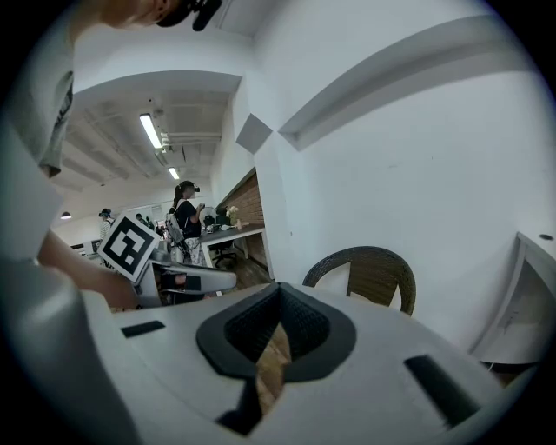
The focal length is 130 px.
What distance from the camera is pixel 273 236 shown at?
1.103 metres

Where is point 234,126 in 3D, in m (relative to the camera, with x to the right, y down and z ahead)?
(-0.411, -0.853, 1.028)

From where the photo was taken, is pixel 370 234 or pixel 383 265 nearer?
pixel 383 265

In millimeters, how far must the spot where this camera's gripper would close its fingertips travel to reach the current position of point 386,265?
620

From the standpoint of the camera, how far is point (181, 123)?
2.050 metres

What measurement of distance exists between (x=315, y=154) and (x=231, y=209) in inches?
45.59

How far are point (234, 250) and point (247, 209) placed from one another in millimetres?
1472

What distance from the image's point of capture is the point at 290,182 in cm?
87.2

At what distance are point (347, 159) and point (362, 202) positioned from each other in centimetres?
24.5

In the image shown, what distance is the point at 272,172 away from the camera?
3.052 ft

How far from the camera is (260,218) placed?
1.784 m

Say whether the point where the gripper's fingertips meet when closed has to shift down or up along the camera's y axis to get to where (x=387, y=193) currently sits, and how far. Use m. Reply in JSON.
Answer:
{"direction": "up", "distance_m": 0.168}

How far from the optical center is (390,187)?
0.470m

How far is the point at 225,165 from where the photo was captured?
2475 millimetres

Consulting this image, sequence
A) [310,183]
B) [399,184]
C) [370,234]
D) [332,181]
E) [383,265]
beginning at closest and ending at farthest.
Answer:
[399,184] < [383,265] < [370,234] < [332,181] < [310,183]

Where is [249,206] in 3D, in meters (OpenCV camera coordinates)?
(-0.472, -0.201, 2.039)

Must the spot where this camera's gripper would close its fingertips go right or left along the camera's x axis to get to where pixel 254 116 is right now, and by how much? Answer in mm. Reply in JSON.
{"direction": "left", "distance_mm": 161}

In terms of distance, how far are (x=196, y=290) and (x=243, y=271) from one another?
2072mm

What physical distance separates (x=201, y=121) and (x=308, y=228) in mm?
3155

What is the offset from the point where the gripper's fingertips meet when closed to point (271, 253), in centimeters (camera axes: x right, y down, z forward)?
(-6.9, 26.5, 108.4)

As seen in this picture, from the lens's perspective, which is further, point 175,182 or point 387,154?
point 175,182

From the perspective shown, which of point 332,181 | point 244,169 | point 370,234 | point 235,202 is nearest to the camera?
point 370,234

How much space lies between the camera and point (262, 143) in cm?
97.4

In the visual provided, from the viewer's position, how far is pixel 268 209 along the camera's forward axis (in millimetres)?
1093

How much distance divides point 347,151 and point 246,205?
5.950 feet

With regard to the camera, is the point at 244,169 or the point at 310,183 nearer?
the point at 310,183

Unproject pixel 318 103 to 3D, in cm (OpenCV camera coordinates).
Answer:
(21.4, -63.7, 57.2)
